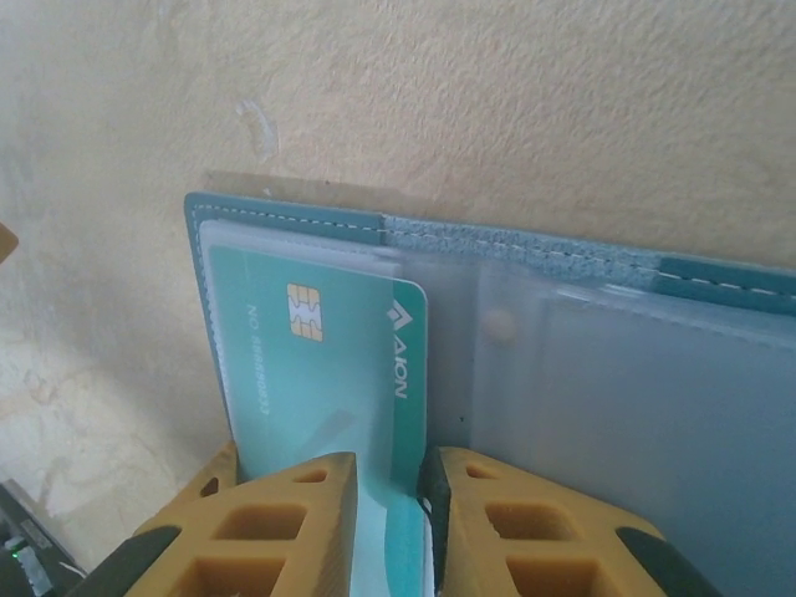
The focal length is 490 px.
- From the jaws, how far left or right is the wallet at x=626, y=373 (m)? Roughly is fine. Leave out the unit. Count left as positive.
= -0.03
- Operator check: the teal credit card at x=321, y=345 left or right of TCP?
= left
